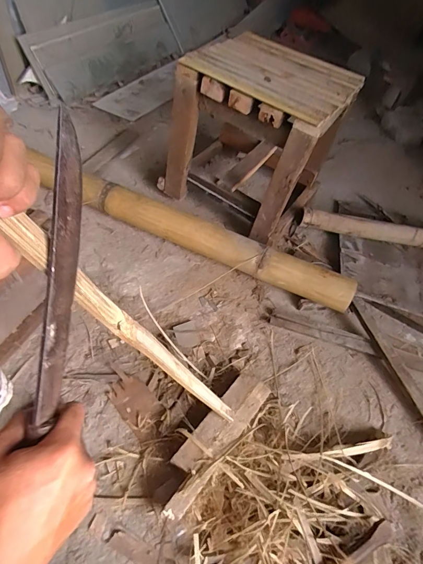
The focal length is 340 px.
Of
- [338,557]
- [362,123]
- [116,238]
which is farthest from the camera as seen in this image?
[362,123]

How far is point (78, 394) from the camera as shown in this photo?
2.520 feet

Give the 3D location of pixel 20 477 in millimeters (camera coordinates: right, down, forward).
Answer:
(-131, 133, 233)

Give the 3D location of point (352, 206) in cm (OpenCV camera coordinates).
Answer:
(49.3, -26.4, 119.4)

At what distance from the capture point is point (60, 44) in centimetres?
134.9

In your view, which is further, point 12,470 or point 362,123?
point 362,123

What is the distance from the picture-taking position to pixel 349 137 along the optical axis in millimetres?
1525

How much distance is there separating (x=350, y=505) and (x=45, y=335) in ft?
2.255

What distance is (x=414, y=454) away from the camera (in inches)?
29.04

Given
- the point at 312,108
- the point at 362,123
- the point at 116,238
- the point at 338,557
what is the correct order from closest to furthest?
the point at 338,557
the point at 312,108
the point at 116,238
the point at 362,123

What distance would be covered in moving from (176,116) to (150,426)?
0.777 m

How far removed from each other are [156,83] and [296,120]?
1.115 meters

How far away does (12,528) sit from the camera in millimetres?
222

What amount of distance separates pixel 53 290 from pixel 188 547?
0.600m

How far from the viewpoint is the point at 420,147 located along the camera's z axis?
5.085ft

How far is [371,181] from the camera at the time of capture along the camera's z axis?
1356mm

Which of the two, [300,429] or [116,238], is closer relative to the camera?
[300,429]

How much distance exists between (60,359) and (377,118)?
1.934m

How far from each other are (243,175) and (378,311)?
0.555 m

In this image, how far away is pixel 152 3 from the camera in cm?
165.9

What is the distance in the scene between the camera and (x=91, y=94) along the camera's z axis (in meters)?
1.460

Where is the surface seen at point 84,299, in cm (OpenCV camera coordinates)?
(-10.9, 1.5, 29.3)

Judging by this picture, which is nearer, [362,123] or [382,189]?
[382,189]
